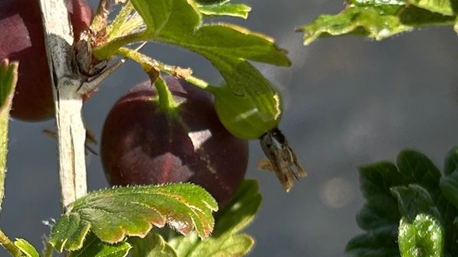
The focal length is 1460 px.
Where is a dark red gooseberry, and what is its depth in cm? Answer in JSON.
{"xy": [172, 142], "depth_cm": 17.4}
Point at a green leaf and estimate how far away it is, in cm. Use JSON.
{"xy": [447, 255], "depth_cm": 17.8}
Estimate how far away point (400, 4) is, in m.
0.147
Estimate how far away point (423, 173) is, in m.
0.186
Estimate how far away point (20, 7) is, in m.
0.171
